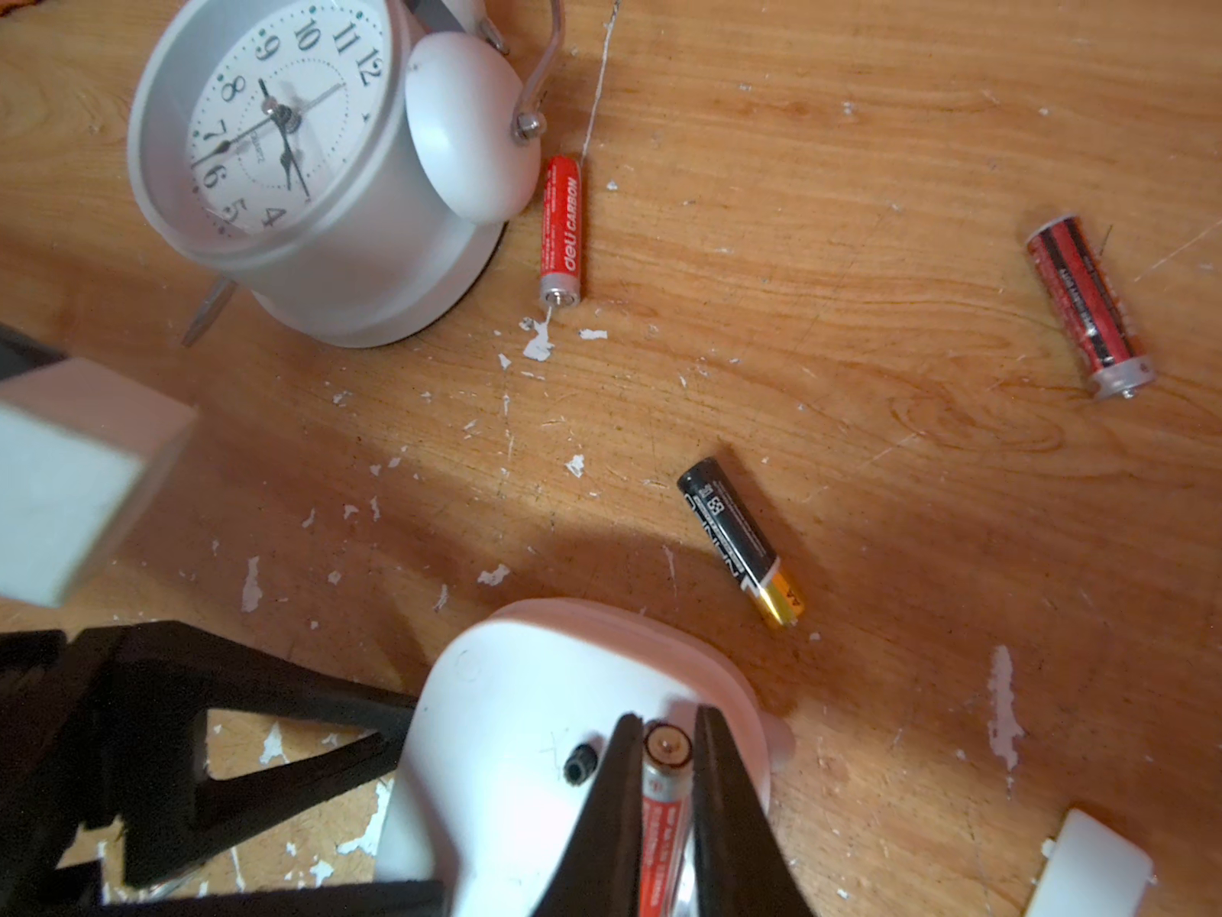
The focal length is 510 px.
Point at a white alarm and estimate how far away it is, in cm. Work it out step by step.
Location: (333, 141)
Edge pixels: (130, 173), (538, 173)
Apparent span = 538 − 130 = 408 px
Physical span ≈ 12.7 cm
Distance = focal length × physical span ÷ apparent span = 510 × 12.7 ÷ 408 = 15.9 cm
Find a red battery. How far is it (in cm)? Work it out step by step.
Location: (1087, 303)
Edge pixels: (1045, 225), (1130, 397)
Apparent span = √((1130 − 1045)² + (397 − 225)²) = 192 px
Physical span ≈ 4.8 cm
Distance = focal length × physical span ÷ apparent span = 510 × 4.8 ÷ 192 = 12.8 cm
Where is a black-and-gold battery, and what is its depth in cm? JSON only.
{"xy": [730, 526], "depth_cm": 14.6}
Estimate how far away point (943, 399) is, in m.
0.151
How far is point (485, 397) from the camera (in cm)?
18.5
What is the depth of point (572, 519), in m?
0.171
